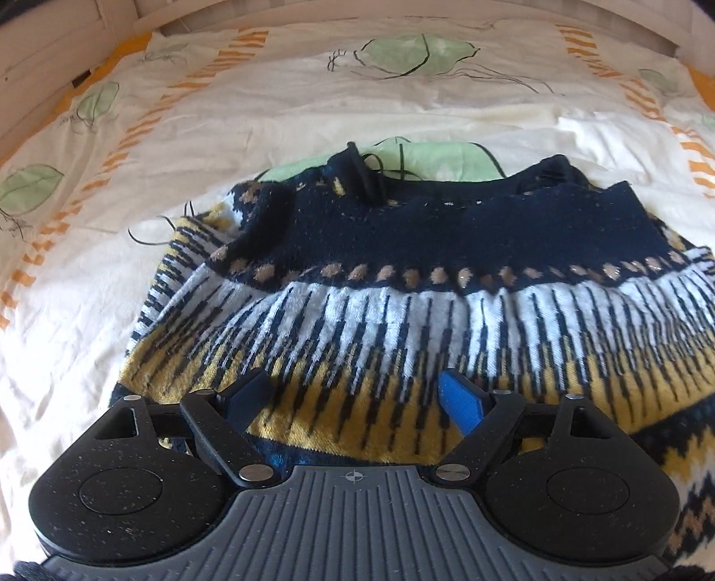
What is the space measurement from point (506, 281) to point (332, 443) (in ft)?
0.371

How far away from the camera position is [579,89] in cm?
32.4

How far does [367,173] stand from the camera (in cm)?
22.5

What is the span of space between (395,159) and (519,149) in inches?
4.28

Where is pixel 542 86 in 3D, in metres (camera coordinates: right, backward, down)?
(0.260, -0.333, -0.290)

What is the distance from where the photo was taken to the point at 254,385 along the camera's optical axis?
123 mm

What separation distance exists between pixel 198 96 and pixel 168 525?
0.582 metres

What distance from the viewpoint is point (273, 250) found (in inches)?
7.55

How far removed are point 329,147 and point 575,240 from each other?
225mm

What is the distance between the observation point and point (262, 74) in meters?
0.450

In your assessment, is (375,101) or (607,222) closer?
(607,222)

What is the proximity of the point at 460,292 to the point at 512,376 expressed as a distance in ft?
0.159

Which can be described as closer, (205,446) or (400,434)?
(205,446)

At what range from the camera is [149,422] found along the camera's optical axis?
7.2 centimetres

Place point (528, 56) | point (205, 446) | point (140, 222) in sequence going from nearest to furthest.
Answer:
point (205, 446), point (140, 222), point (528, 56)

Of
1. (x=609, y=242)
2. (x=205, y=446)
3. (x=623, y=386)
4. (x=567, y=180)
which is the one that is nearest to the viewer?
(x=205, y=446)

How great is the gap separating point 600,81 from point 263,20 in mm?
871

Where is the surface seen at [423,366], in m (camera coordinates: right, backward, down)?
(0.030, -0.140, 0.030)

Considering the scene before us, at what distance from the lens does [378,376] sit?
0.139 m

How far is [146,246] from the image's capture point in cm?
23.1

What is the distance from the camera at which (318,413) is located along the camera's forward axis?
0.130 m

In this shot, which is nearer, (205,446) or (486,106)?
(205,446)

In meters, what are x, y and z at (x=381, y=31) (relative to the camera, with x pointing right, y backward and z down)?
(0.062, -0.554, -0.585)
